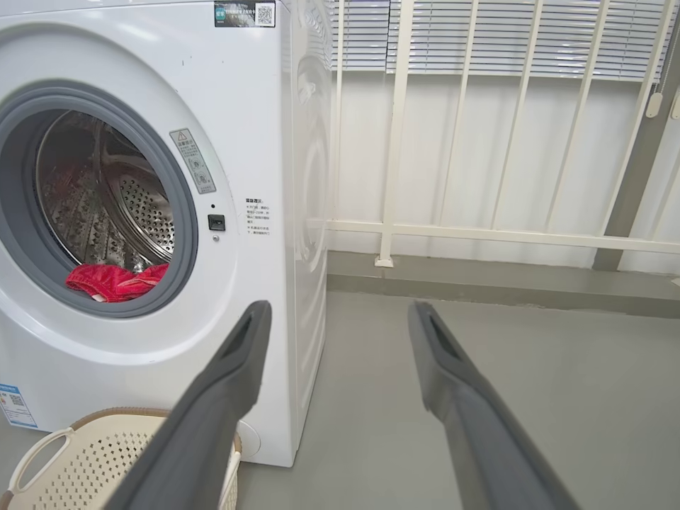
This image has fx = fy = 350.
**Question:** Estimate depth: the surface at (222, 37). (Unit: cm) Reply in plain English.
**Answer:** The distance from the camera to the surface at (222, 37) is 35.8 cm.

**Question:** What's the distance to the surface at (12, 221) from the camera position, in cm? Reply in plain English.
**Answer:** The z-distance from the camera to the surface at (12, 221) is 49.2 cm.

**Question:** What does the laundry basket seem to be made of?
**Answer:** Plastic

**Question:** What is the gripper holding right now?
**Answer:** Nothing, it's open and empty

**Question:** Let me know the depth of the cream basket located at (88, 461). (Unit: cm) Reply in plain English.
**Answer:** The camera is separated from the cream basket located at (88, 461) by 52.6 cm.

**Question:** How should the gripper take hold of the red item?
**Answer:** Pinch a loose fold of the fabric and pull it out gently so it doesn't snag.

